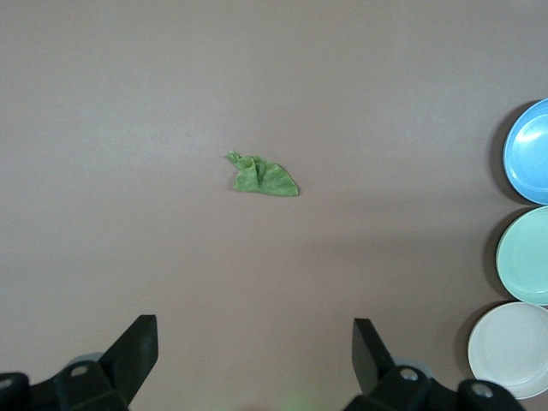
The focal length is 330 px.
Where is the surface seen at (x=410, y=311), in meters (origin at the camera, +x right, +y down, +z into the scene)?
(0.270, 0.206, 0.665)

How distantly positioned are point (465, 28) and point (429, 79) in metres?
0.106

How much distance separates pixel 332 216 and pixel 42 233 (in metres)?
0.557

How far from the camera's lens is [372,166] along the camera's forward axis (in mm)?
624

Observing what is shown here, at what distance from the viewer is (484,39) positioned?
596 millimetres

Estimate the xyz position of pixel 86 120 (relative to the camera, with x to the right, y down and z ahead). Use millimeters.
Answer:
(-347, -163, 603)

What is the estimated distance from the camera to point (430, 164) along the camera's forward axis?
0.625 meters

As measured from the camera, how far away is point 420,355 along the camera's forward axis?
67.8cm

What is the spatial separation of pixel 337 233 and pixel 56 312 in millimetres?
578

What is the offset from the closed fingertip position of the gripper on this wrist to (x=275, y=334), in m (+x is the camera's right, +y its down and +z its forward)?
(0.007, 0.190, 0.503)

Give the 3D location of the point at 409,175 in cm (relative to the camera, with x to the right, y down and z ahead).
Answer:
(25.2, -6.5, 62.7)

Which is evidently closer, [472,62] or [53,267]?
[472,62]

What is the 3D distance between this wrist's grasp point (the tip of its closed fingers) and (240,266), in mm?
489

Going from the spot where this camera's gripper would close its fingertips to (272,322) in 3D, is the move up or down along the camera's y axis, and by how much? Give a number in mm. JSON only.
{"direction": "down", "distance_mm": 164}

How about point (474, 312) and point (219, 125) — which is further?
point (474, 312)

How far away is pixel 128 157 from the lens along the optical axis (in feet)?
2.013

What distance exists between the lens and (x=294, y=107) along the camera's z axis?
1.989 feet

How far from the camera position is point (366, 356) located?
0.414 feet

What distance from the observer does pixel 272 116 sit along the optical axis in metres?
0.608

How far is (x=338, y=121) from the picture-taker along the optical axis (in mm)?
611

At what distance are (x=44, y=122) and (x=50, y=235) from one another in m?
0.212

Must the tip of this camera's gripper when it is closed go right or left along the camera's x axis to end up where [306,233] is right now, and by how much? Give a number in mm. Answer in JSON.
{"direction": "right", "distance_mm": 67}

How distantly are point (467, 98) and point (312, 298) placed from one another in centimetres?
47.8

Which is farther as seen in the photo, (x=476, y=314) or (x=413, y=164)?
(x=476, y=314)

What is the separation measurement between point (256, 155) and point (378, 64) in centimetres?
27.6
